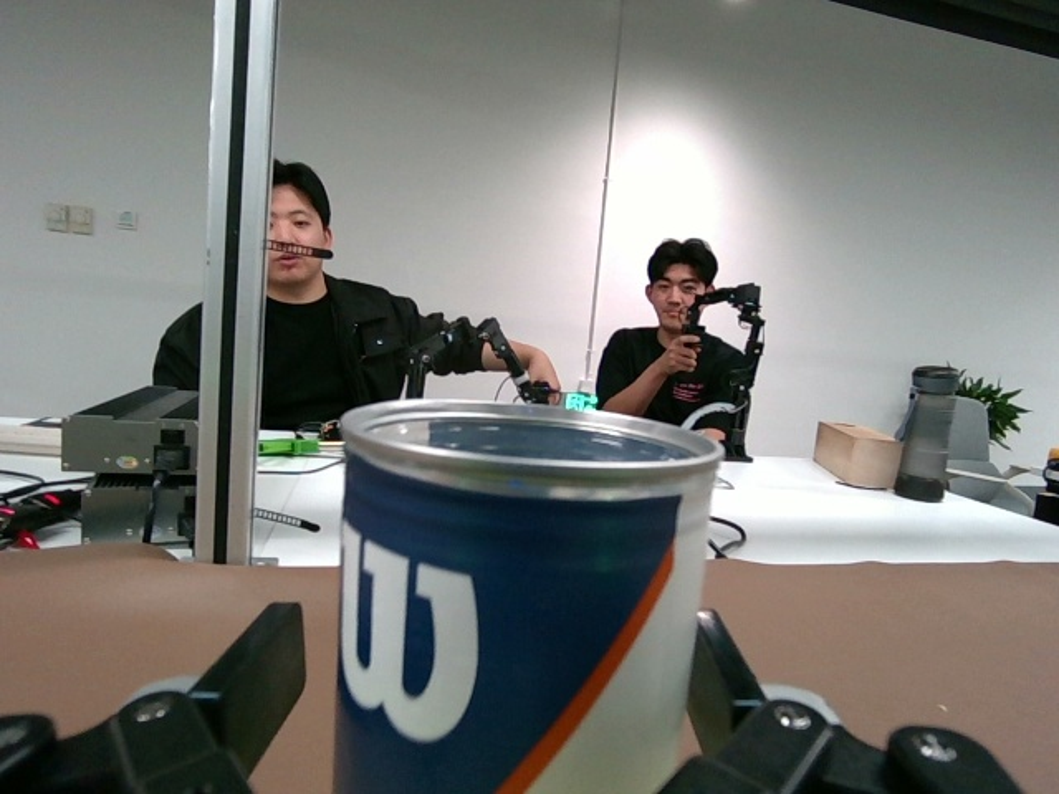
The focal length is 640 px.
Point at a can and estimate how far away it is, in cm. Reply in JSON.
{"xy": [523, 541], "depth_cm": 10.2}
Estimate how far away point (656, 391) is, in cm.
168.6
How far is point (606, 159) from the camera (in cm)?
344.4
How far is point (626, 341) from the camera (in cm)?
186.5
